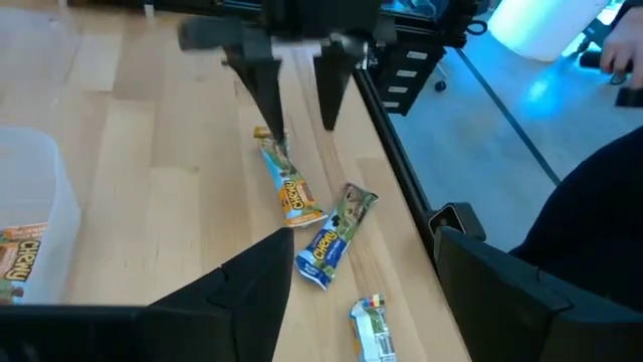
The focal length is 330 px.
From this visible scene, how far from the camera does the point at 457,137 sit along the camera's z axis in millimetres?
1978

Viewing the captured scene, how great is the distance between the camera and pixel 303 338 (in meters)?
0.277

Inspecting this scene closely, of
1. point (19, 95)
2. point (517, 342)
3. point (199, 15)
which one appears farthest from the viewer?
point (199, 15)

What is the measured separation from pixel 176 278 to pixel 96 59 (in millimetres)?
311

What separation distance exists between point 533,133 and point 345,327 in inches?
97.50

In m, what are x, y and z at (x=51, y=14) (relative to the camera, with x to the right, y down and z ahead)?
(-0.363, -0.226, 0.428)

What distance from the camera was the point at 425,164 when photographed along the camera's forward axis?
175.7 cm

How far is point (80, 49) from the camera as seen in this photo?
405mm

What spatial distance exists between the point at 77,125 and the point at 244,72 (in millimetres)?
211

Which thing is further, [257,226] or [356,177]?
[356,177]

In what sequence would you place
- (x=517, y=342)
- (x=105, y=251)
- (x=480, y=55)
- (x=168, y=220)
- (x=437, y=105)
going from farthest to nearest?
(x=480, y=55) > (x=437, y=105) > (x=168, y=220) > (x=105, y=251) > (x=517, y=342)

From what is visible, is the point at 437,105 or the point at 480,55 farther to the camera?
the point at 480,55

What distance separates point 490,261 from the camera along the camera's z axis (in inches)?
2.96

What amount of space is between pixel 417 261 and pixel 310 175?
154mm

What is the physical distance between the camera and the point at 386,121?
48.1 cm

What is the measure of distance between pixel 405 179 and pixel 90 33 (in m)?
0.457

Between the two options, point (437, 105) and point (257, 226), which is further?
point (437, 105)

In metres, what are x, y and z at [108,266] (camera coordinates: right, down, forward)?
(-0.181, 0.069, 0.269)

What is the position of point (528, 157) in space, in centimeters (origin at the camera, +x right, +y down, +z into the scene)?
(130.2, -17.4, 205.5)

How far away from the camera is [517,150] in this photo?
206.7 cm

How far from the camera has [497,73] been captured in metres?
2.644

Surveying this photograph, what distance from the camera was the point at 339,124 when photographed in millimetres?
451

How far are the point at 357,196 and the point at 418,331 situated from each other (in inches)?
5.77
